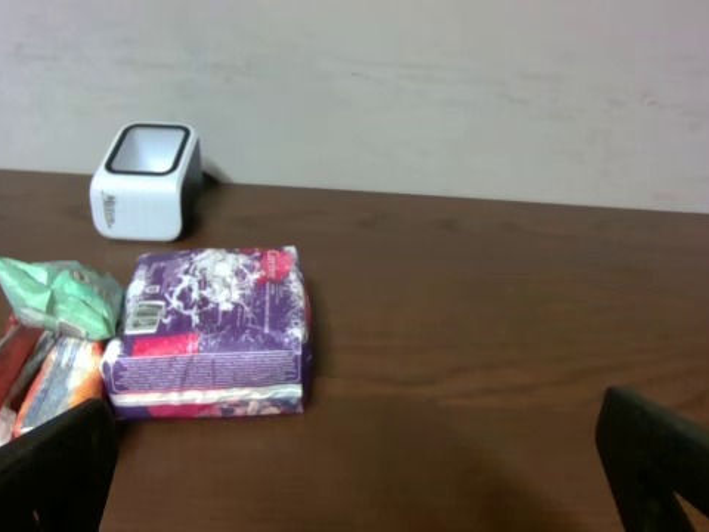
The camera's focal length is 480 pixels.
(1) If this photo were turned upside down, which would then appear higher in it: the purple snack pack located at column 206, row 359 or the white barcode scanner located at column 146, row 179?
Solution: the purple snack pack
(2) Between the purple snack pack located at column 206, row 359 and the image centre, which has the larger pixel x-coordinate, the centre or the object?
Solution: the centre
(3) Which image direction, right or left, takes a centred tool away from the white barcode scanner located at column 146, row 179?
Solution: right
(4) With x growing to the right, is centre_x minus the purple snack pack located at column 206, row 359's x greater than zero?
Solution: yes
